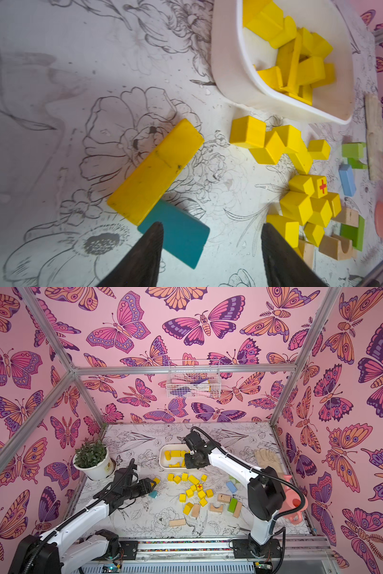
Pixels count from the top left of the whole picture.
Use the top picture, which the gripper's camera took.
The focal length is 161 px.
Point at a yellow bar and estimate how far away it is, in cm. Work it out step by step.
Position in the image: (155, 169)
Opposite edges: (144, 159), (172, 182)
Apparent size = √((172 - 144)² + (182 - 159)²) = 36 px
Actual size ≈ 3.1 cm
Depth = focal length × actual size / apparent size = 161 × 3.1 / 36 = 13.9 cm
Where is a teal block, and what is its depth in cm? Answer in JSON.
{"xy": [175, 236], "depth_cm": 13.4}
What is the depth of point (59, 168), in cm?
11.6
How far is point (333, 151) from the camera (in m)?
0.349
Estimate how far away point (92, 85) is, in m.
0.130
